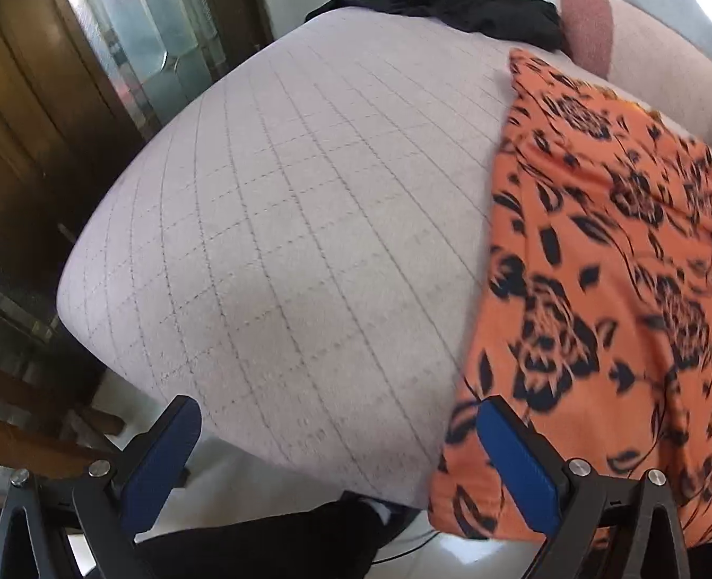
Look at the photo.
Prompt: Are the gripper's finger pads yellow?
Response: No, the gripper's finger pads are blue.

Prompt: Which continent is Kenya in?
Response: Kenya is in Africa.

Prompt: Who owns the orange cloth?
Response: Can't tell from the photo.

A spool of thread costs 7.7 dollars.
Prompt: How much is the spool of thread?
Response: The spool of thread costs 7.7 dollars.

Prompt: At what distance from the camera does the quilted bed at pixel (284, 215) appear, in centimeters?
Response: Approximately 20.2 cm.

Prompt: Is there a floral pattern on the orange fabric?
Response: Yes, there is.

